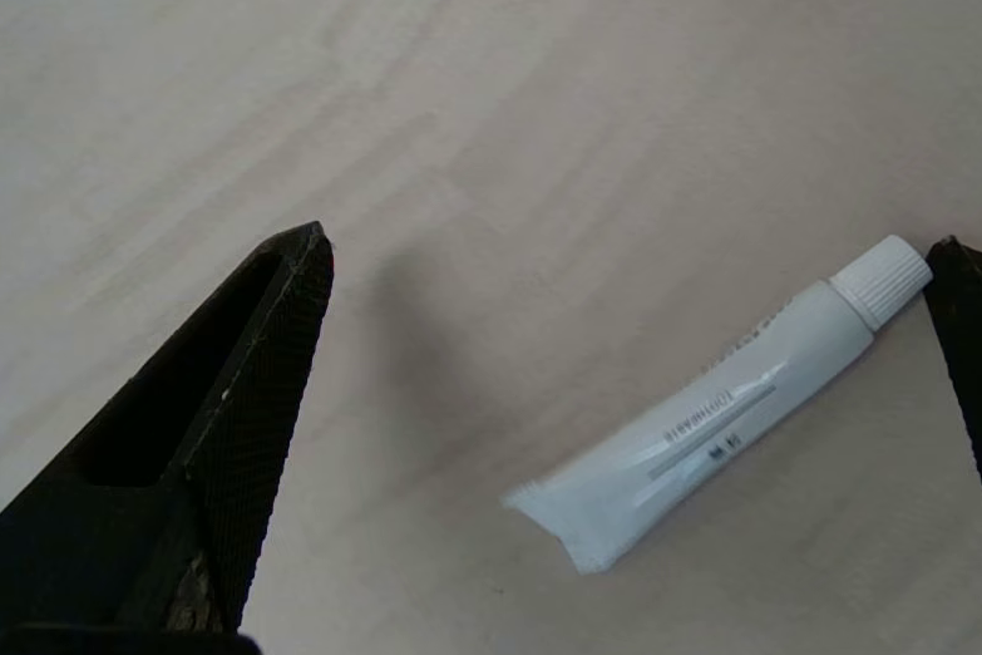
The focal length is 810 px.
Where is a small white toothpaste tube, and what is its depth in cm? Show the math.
Position in the image: (706, 418)
Endpoints: (553, 534), (930, 273)
Span in the image = √((930 − 553)² + (534 − 273)²) = 459 px
Actual span ≈ 6.6 cm
Distance = focal length × actual span / span in the image = 810 × 6.6 / 459 = 11.6 cm
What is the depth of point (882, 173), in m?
0.115
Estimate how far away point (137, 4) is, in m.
0.143
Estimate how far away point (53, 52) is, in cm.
14.6
